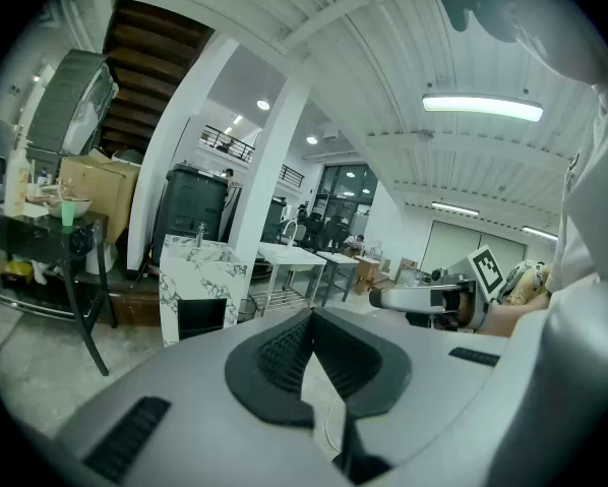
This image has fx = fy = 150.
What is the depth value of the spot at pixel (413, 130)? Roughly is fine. 1.64m
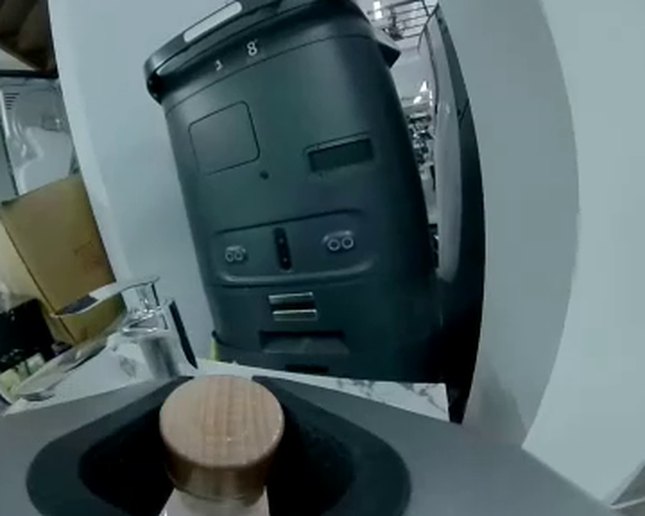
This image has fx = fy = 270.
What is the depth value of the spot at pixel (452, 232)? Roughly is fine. 0.85m
